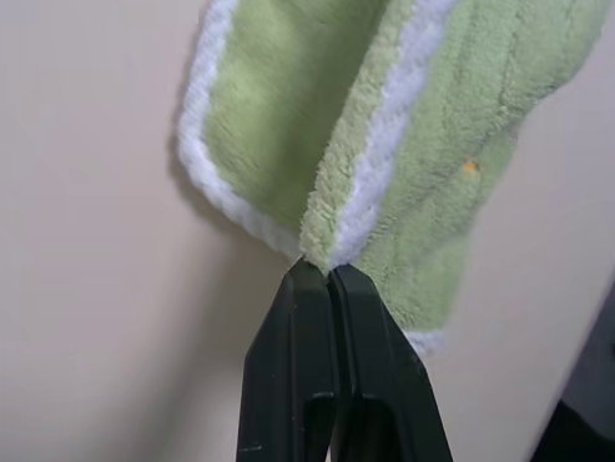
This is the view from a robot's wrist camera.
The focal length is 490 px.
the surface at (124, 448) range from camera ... 182 millimetres
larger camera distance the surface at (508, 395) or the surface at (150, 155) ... the surface at (508, 395)
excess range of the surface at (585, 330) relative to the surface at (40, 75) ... 69 millimetres
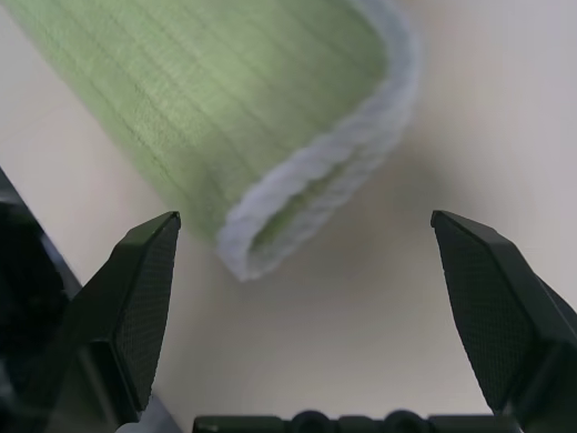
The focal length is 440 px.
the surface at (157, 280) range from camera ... 107 millimetres
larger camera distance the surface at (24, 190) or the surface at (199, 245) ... the surface at (24, 190)
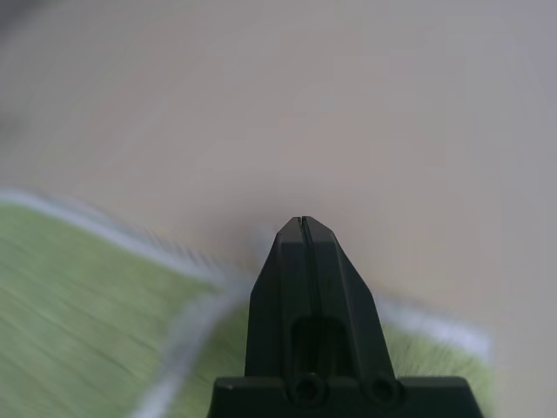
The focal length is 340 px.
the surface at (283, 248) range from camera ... 99 millimetres
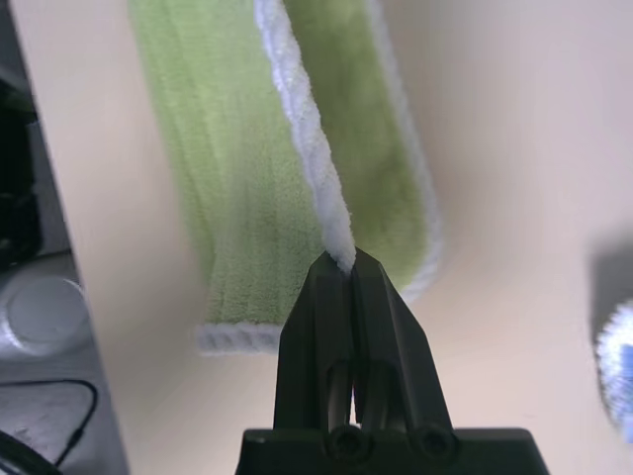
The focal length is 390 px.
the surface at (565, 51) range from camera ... 174 millimetres
